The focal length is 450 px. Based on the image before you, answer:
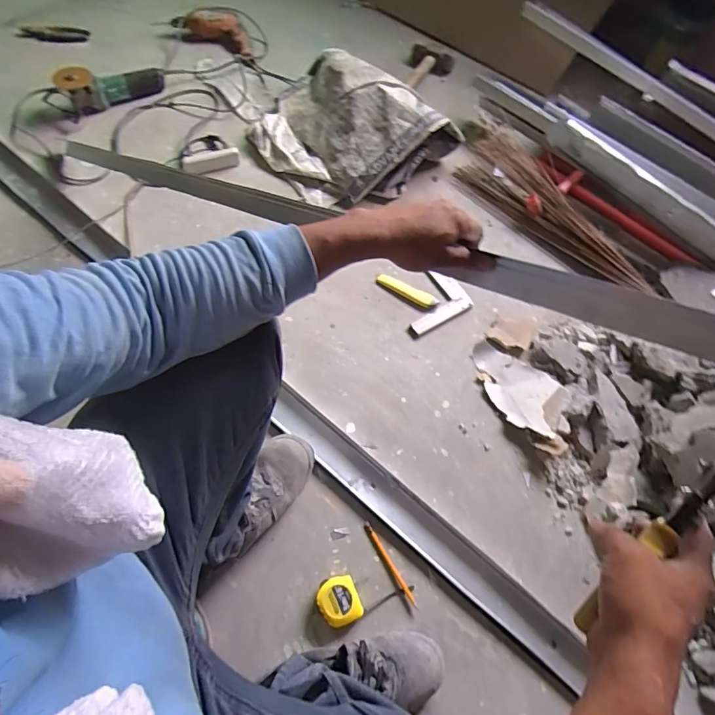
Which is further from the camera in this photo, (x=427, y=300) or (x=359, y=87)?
(x=359, y=87)

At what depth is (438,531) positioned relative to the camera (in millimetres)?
812

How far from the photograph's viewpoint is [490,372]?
3.112 ft

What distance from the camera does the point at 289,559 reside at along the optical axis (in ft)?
2.584

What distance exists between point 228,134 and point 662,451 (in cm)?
128.2

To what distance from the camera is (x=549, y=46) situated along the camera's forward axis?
133.5cm

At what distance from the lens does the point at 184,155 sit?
1193mm

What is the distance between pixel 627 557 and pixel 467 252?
0.312 meters

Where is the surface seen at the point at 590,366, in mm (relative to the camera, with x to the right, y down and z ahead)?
(500, 19, 957)

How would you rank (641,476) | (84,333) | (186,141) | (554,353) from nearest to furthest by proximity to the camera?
(84,333) → (641,476) → (554,353) → (186,141)

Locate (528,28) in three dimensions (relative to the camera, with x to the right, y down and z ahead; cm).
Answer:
(50.8, -97.5, 132.6)

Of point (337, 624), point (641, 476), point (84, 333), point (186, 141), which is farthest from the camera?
point (186, 141)

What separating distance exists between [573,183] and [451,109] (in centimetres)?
48.1

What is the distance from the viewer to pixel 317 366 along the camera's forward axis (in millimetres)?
949

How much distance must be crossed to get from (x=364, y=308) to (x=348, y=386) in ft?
0.635

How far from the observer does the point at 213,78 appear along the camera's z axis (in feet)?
4.332

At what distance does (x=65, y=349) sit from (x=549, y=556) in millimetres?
815

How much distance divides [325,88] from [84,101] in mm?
653

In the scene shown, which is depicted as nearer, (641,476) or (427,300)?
(641,476)

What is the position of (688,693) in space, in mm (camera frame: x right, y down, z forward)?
(525, 534, 710)

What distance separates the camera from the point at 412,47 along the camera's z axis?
142.9cm

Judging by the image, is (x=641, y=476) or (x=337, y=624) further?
(x=641, y=476)

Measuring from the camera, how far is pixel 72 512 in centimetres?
23.4
